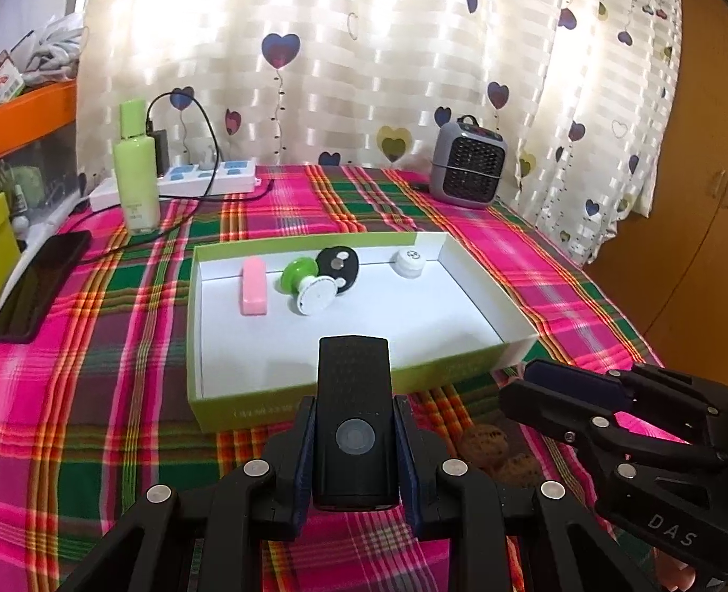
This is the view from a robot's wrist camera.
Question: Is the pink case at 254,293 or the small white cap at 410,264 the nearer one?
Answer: The pink case

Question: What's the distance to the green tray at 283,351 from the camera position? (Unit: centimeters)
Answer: Around 21.6 cm

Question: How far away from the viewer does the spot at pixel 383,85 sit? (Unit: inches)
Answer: Around 20.2 in

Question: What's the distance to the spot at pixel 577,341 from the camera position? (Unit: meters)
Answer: Around 0.282 m

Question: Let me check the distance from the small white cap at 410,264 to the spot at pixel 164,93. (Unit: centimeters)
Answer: Around 51.0 cm

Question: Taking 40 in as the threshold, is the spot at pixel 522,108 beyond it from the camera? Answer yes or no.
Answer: No

